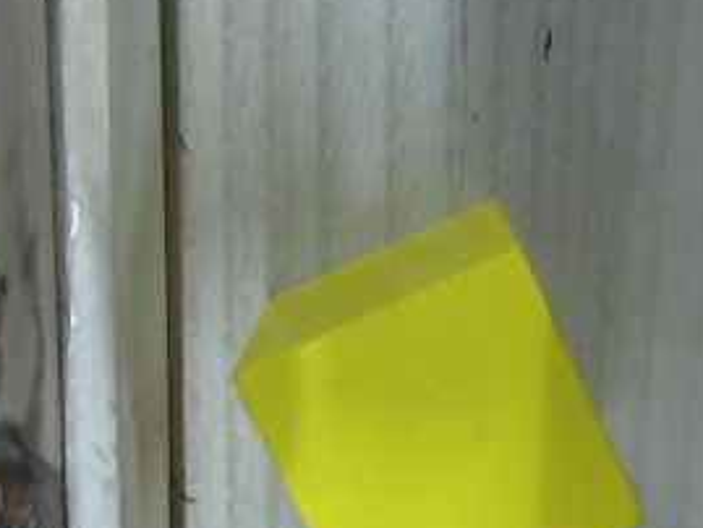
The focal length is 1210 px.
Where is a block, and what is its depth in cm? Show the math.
Location: (411, 388)
Opposite edges: (288, 488), (572, 360)
Size in the image = √((572 − 288)² + (488 − 360)²) = 312 px
Physical size ≈ 4.8 cm
Distance = focal length × physical size ÷ size in the image = 1210 × 4.8 ÷ 312 = 18.6 cm
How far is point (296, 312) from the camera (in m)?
0.21
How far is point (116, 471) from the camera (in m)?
0.20
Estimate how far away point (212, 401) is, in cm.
23.6
